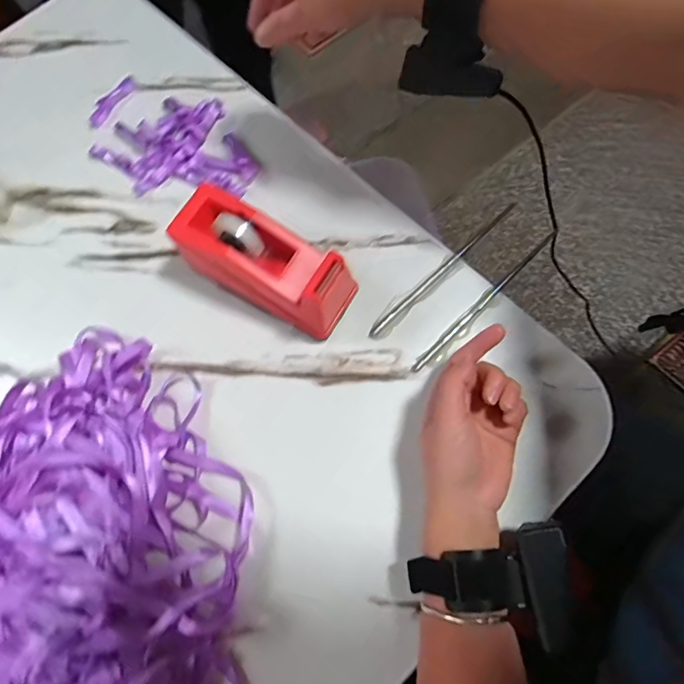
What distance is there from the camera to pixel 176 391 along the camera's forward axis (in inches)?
15.90

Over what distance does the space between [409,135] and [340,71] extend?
0.245 metres

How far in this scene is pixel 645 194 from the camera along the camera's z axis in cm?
120.5

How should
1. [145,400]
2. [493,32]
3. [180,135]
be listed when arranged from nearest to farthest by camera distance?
[493,32] < [145,400] < [180,135]

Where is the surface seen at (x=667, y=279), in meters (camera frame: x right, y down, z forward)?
(0.768, -0.147, 1.133)

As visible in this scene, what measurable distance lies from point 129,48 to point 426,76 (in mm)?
419

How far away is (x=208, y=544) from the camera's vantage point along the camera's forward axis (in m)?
0.366

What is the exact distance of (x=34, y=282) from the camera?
0.464m

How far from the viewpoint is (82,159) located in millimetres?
513

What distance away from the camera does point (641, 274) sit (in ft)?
3.762

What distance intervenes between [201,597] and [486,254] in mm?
1079

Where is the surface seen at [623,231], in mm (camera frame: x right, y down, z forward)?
(705, -277, 1203)

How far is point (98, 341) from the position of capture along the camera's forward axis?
408 mm

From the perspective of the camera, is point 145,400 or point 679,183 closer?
point 145,400

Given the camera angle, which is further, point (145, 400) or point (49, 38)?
point (49, 38)

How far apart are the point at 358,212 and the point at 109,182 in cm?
26.3

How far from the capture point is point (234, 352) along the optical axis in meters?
0.431

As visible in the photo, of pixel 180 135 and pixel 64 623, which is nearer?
pixel 64 623

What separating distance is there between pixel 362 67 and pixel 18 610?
1.304m

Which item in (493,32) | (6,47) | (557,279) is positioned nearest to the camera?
(493,32)

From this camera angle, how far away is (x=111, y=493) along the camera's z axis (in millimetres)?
351

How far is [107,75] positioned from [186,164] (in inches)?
7.90

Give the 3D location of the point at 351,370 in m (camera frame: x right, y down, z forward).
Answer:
(0.008, 0.024, 0.404)
